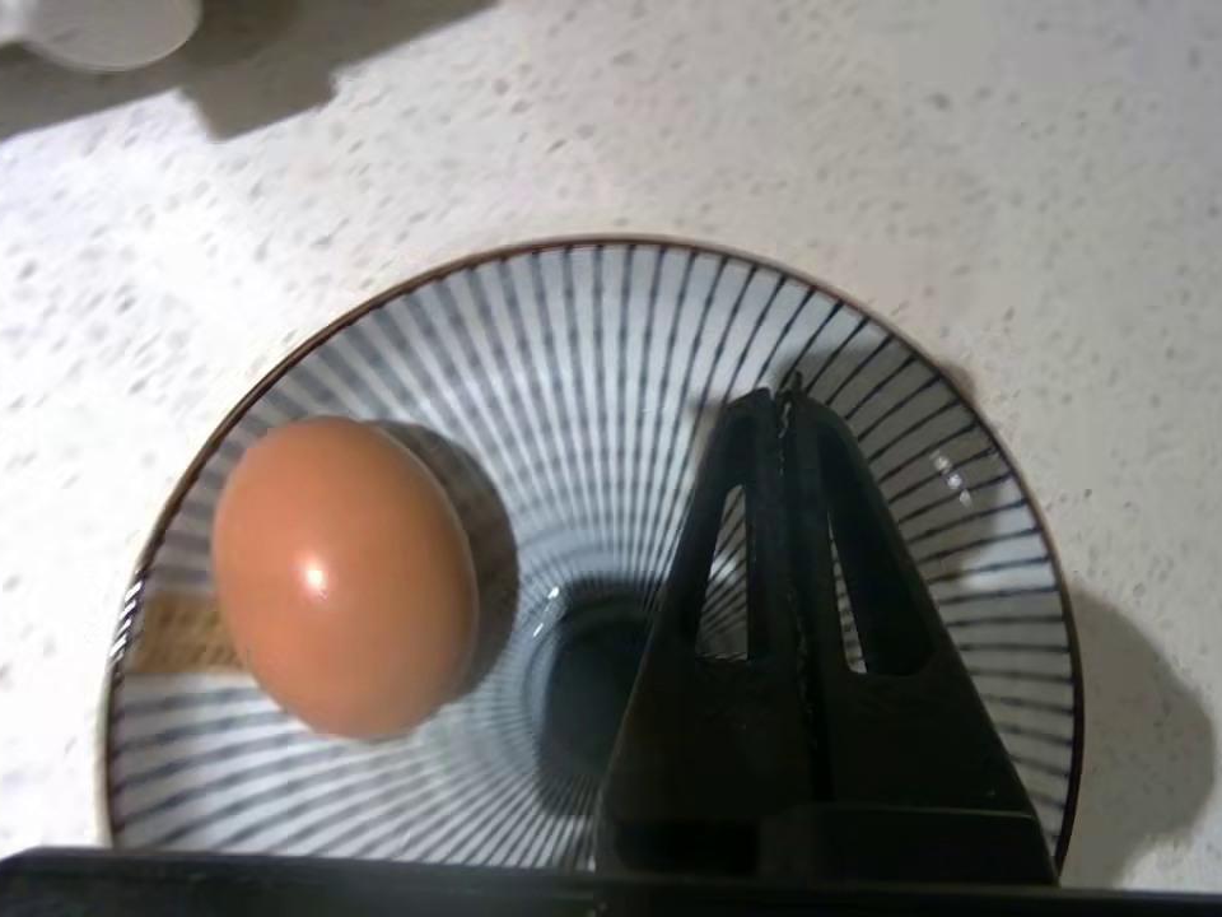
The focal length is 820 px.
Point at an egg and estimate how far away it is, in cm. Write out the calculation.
Location: (346, 576)
Edge pixels: (344, 419), (344, 736)
Span in the image = 736 - 419 = 317 px
Real span ≈ 5.4 cm
Distance = focal length * real span / span in the image = 820 * 5.4 / 317 = 14.0 cm
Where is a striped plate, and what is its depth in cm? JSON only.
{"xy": [962, 420], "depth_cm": 17.5}
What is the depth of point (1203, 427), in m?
0.215
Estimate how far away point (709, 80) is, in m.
0.207
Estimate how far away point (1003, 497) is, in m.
0.174
